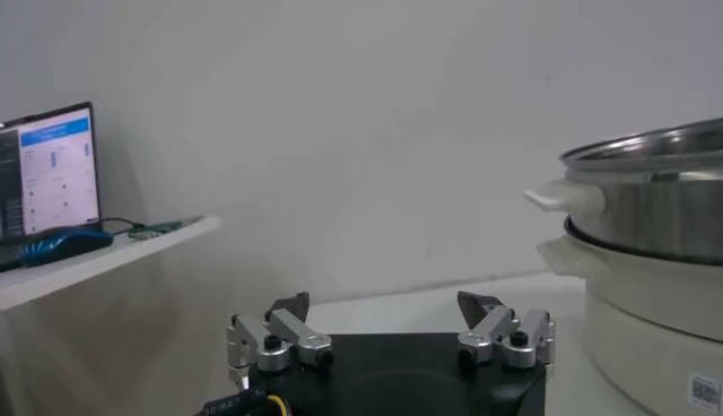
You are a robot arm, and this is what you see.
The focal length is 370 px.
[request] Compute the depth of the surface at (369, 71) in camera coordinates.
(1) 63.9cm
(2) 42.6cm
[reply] (1) 63.9cm
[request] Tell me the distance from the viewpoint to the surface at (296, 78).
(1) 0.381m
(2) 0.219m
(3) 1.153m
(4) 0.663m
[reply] (4) 0.663m
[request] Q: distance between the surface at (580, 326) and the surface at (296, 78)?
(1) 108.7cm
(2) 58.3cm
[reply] (2) 58.3cm
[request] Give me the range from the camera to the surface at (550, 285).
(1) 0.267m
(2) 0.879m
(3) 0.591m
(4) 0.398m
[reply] (3) 0.591m
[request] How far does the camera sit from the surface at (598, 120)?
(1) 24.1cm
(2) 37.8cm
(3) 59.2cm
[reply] (3) 59.2cm
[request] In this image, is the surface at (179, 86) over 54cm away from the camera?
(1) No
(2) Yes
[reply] (2) Yes
